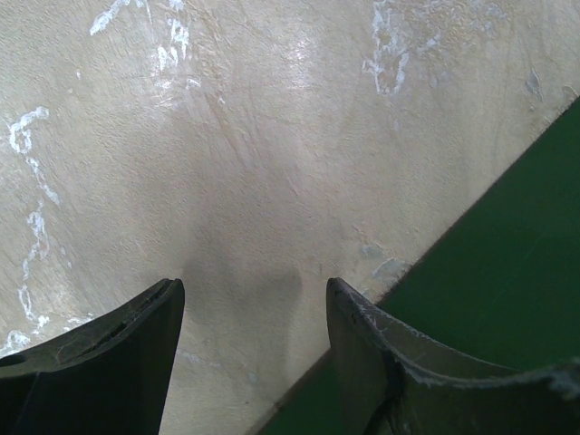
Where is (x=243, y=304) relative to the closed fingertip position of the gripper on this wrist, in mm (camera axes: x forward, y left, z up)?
(24, 7, -13)

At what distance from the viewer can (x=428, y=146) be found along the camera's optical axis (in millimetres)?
178

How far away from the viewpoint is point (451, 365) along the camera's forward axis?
0.070 metres

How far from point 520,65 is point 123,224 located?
187 millimetres

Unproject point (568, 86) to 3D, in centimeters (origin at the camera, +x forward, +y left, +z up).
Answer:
(19.0, -13.2, 6.2)

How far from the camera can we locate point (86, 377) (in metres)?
0.068

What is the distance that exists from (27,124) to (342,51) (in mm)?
122

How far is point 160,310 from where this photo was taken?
0.374 feet

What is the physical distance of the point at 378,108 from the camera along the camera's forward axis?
16.8 centimetres

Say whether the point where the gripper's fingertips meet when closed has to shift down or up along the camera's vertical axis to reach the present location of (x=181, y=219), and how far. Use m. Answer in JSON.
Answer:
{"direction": "up", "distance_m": 0.025}

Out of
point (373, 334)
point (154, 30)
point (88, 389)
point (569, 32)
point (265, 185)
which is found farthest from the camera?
point (569, 32)

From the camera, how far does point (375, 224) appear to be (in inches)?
7.06

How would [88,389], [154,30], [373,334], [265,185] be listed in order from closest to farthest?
[88,389] < [373,334] < [154,30] < [265,185]

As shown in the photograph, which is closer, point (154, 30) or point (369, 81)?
point (154, 30)

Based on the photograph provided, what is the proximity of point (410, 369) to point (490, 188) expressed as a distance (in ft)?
0.493

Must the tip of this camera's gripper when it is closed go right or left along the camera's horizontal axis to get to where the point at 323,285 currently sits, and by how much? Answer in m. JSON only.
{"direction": "right", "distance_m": 0.029}

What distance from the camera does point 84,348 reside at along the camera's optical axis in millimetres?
78

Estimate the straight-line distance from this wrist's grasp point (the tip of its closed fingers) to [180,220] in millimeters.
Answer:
40

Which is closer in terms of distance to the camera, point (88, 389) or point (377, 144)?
point (88, 389)

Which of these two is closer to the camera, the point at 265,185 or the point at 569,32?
the point at 265,185

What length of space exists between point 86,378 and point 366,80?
14.6 centimetres

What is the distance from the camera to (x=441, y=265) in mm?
181

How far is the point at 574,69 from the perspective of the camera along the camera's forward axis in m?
0.189

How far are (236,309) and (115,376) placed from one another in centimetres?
9.1

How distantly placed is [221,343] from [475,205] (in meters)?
0.136

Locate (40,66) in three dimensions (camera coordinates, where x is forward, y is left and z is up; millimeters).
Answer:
(133, 88, 53)

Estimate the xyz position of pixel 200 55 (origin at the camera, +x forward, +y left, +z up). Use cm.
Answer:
(14.6, 3.4, 6.1)
